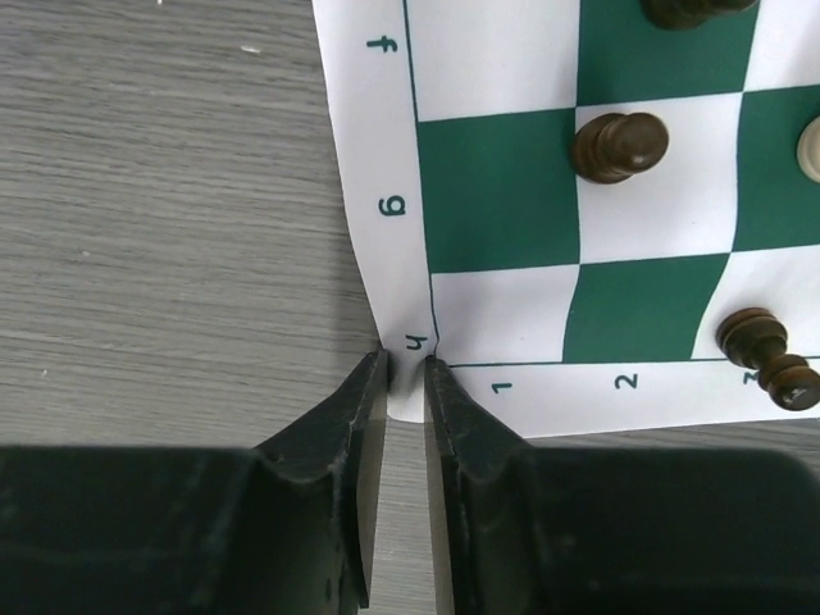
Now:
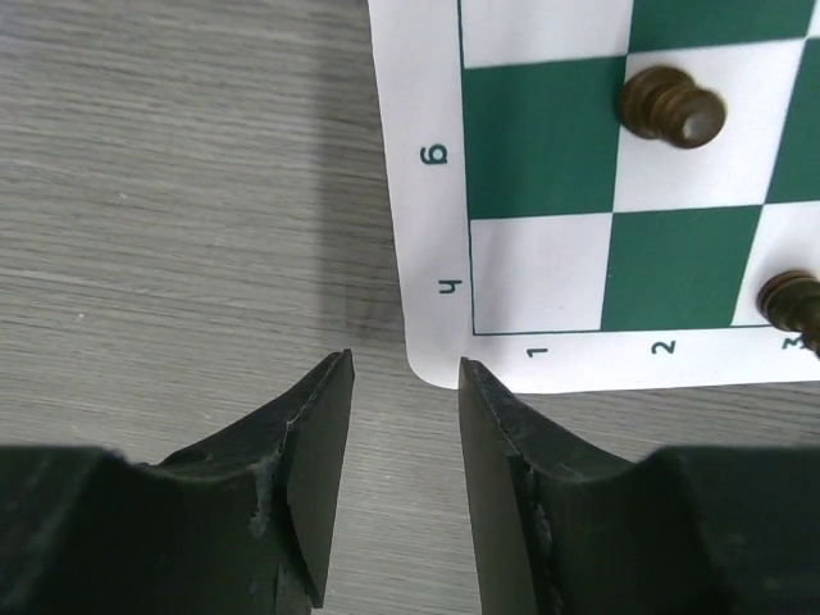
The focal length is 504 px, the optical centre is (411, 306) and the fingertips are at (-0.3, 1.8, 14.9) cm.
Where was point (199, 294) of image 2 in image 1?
[164, 347]
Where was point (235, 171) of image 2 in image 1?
[197, 228]
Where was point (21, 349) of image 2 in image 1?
out of view
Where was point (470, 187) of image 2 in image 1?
[429, 236]
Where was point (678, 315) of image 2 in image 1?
[639, 348]
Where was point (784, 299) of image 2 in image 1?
[743, 337]
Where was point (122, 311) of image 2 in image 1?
[87, 367]
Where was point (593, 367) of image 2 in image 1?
[559, 401]
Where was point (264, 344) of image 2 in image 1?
[232, 396]
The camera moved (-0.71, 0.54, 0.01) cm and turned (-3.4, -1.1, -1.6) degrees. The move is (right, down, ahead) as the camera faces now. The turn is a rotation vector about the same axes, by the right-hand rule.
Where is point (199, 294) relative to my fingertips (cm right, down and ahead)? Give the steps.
In image 1: (164, 347)
Lens distortion: small
With the camera's turn undone = (164, 347) rotated by (3.4, 1.1, 1.6) degrees = (176, 310)
Disparity in x = 176 - 199 = -23 px
Pixels from centre = 176 - 411 = -235 px
Depth = (focal length · move right - pixels from centre · move ahead) / disparity = (504 · (-0.71) - (-235) · 0.01) / (-23) = (-357.84 - (-2.35)) / (-23) = -355.49 / (-23) = 15.5 cm
Right of the camera = (x - centre x) · depth / focal length = (199 - 411) · 15.5 / 504 = -6.5 cm
Down from the camera = (y - centre y) · depth / focal length = (294 - 306) · 15.5 / 504 = -0.4 cm
From the fingertips = (right, down, depth) - fingertips = (-6.5, -0.4, 15.5) - (-0.3, 1.8, 14.9) = (-6.2, -2.2, 0.6) cm
Between the fingers? no
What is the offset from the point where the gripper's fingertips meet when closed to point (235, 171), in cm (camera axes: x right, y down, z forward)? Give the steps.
In image 1: (197, 228)
Lens distortion: small
With the camera's turn undone = (197, 228) rotated by (3.4, 1.1, 1.6) degrees = (209, 192)
Disparity in x = 209 - 235 = -26 px
Pixels from centre = 209 - 411 = -202 px
Depth = (focal length · move right - pixels from centre · move ahead) / disparity = (504 · (-0.71) - (-202) · 0.01) / (-26) = (-357.84 - (-2.02)) / (-26) = -355.82 / (-26) = 13.7 cm
Right of the camera = (x - centre x) · depth / focal length = (235 - 411) · 13.7 / 504 = -4.8 cm
Down from the camera = (y - centre y) · depth / focal length = (171 - 306) · 13.7 / 504 = -3.7 cm
From the fingertips = (right, down, depth) - fingertips = (-4.8, -3.7, 13.7) - (-0.3, 1.8, 14.9) = (-4.5, -5.5, -1.2) cm
Between the fingers? no
